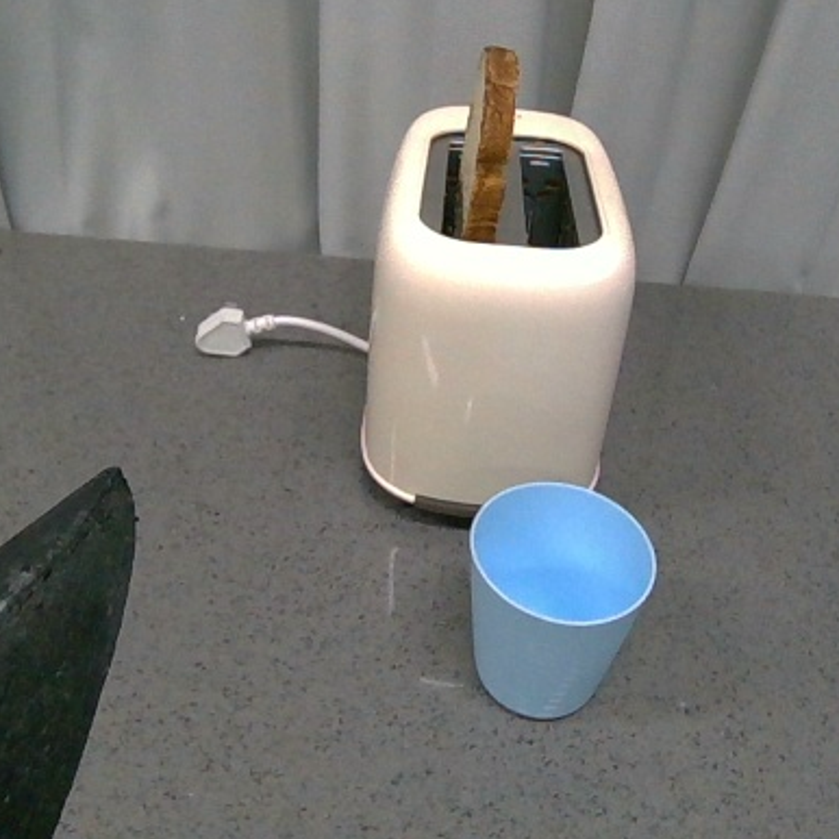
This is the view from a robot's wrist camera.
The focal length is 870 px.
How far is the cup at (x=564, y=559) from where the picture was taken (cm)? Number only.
41.1
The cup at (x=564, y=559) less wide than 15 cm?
yes
